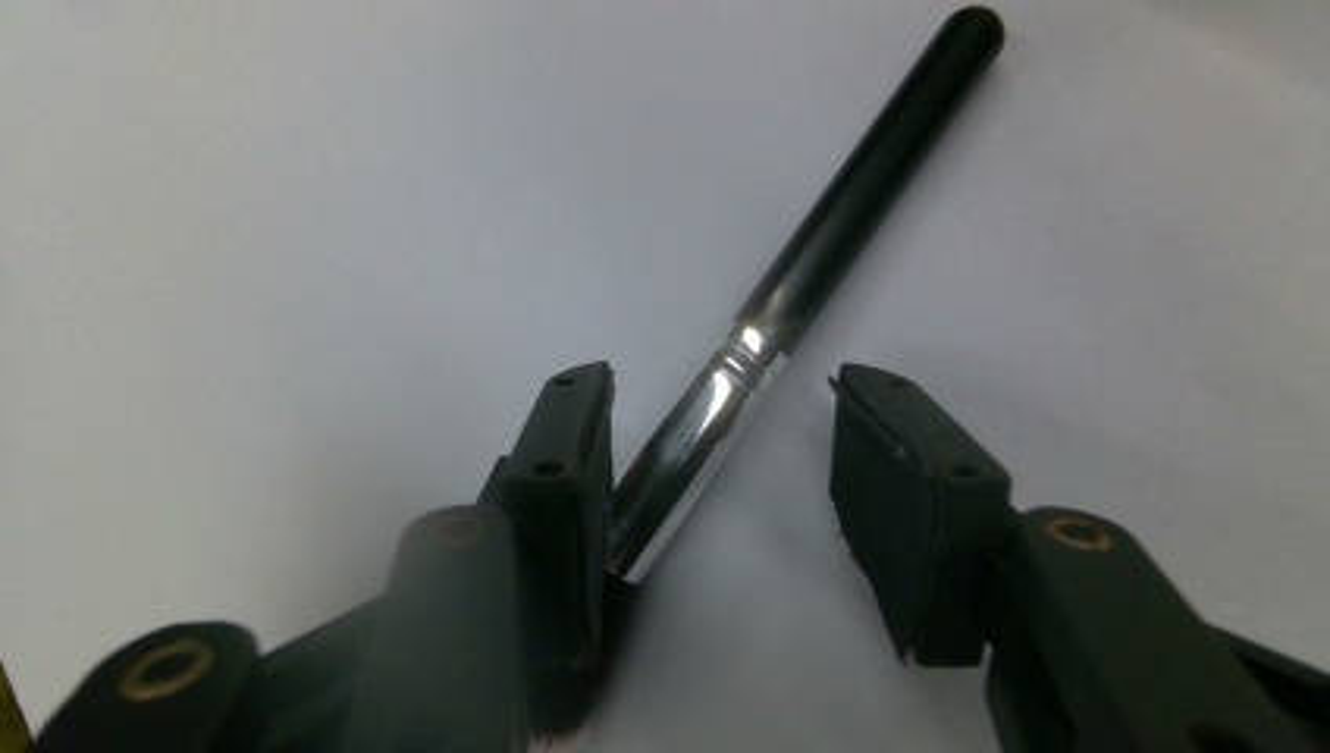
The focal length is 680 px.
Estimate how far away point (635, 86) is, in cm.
14.2
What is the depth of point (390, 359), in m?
0.141
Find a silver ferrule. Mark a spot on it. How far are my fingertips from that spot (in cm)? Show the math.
Where the fingertips would meet: at (717, 414), depth ≈ 11.2 cm
Silver ferrule: at (701, 456), depth ≈ 11.4 cm
Ahead = object depth - fingertip depth = 11.4 - 11.2 = 0.2 cm
Right of the fingertips ≈ -0.3 cm
Down from the fingertips ≈ 0.7 cm
Distance = √(ahead² + right² + down²) = √(0.2² + (-0.3)² + 0.7²) = 0.8 cm
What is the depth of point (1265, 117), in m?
0.116
